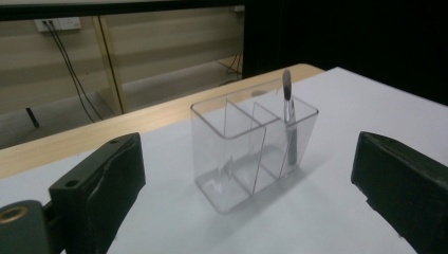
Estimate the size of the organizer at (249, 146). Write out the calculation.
True size ≈ 13.2 cm
Opposite edges: (194, 162), (312, 128)
Apparent size = √((312 - 194)² + (162 - 128)²) = 123 px
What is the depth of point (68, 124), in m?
1.451
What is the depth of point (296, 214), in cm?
24.0
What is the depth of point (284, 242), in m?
0.215
